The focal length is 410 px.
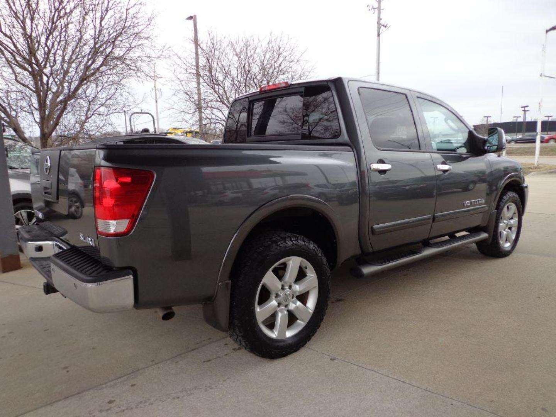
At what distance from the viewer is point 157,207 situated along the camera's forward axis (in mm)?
2131

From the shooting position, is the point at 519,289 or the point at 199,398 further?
the point at 519,289

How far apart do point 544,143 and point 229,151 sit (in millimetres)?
55880

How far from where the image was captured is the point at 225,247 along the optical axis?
93.7 inches

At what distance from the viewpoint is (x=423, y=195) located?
360cm

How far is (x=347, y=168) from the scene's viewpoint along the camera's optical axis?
3037mm

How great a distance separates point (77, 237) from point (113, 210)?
0.62 meters

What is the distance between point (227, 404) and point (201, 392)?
20 cm

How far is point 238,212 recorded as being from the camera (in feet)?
7.85

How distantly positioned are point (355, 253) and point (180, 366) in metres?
1.51

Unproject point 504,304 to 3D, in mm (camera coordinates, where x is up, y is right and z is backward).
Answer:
(-819, 1943, -3539)

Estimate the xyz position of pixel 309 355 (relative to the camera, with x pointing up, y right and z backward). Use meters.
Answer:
(-0.98, 0.21, -2.76)

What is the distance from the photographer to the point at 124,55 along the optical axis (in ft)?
27.6

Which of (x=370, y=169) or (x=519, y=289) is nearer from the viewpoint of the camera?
(x=370, y=169)

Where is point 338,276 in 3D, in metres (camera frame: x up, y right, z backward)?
(-0.73, 0.65, -4.44)

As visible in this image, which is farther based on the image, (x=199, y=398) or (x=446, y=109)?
(x=446, y=109)

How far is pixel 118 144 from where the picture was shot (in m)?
2.14

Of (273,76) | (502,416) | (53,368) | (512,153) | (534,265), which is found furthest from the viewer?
(512,153)

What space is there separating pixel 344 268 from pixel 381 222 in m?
1.53

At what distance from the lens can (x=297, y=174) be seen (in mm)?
2711

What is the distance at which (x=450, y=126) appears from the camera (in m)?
4.23

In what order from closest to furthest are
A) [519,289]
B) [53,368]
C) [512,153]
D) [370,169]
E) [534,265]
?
[53,368], [370,169], [519,289], [534,265], [512,153]

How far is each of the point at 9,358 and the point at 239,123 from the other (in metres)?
2.75
